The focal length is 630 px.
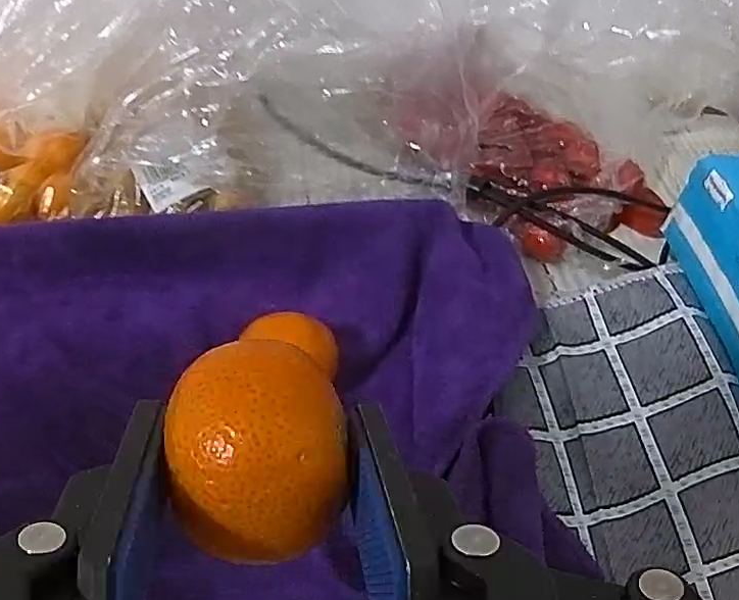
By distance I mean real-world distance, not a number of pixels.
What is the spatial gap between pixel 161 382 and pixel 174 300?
0.048m

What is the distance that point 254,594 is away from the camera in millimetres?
204

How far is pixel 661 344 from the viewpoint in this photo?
0.269 meters

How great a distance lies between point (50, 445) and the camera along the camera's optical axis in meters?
0.237

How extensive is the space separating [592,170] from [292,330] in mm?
196

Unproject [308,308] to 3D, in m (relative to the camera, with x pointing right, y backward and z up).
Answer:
(-0.028, -0.291, -0.004)

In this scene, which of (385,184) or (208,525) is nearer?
(208,525)

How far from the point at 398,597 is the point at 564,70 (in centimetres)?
35.4

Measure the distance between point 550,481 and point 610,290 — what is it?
103 mm

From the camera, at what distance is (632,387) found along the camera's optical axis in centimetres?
26.3

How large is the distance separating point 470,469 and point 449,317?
0.241 ft

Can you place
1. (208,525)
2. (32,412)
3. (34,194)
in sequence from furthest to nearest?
(34,194)
(32,412)
(208,525)

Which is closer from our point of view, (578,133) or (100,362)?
(100,362)

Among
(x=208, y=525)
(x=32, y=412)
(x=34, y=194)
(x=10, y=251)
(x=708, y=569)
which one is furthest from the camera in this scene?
(x=34, y=194)

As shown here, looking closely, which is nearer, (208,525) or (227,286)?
(208,525)

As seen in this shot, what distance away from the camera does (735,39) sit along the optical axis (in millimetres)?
309

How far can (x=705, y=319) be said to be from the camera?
27.3 centimetres

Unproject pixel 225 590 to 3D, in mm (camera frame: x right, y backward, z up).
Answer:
(-48, -205, -105)

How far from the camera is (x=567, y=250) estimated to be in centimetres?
31.7

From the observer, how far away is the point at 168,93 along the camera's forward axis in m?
0.298

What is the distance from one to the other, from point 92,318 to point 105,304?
0.034 ft

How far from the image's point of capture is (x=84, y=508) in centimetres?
7.8

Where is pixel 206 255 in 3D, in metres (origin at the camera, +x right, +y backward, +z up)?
(-0.078, -0.296, 0.021)
